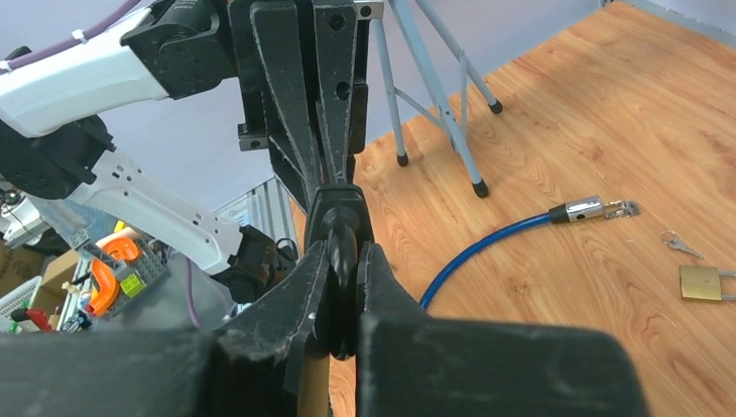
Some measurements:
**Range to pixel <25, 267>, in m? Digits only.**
2.711

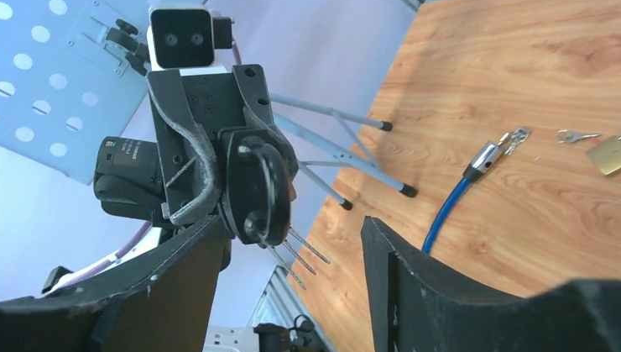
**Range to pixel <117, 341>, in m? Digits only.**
0.068

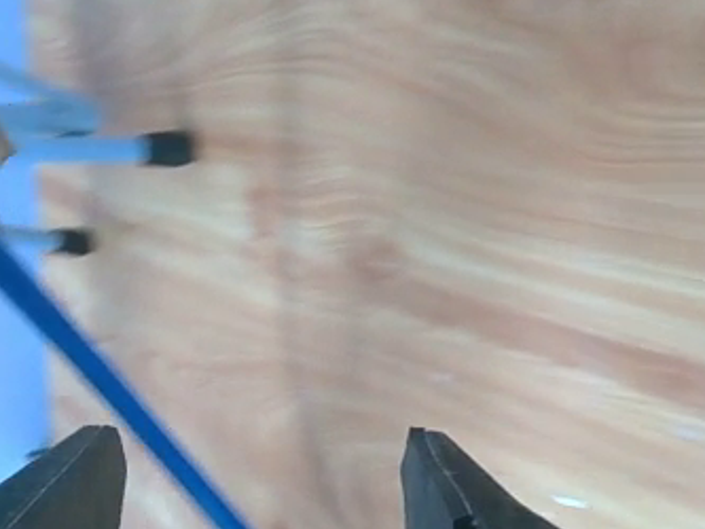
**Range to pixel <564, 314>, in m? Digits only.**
0.306

